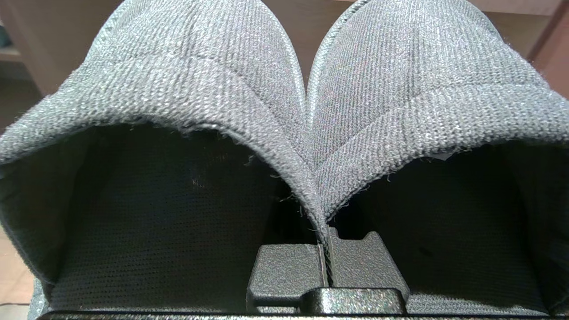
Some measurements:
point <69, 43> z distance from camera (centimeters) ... 81.0
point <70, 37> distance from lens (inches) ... 31.9
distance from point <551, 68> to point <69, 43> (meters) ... 1.191
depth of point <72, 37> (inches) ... 32.2
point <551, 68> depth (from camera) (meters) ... 0.589
